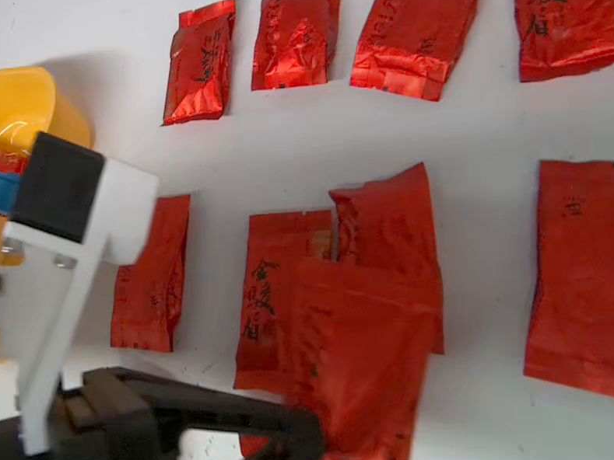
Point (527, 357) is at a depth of 29.3 centimetres.
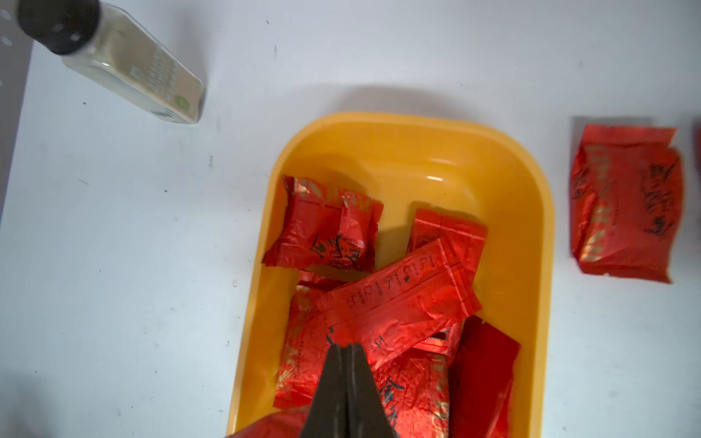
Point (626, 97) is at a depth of 19.3 centimetres.
